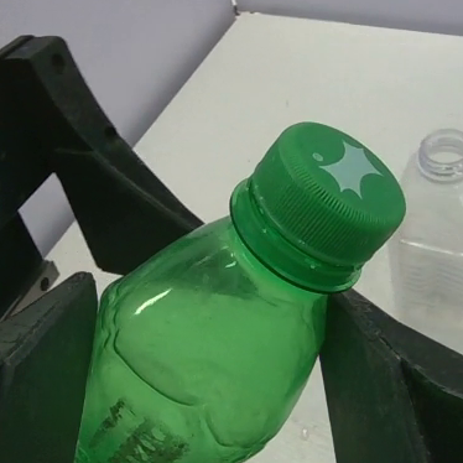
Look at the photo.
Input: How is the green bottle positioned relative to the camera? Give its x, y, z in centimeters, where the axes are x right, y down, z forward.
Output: -0.1, 2.2, 12.0
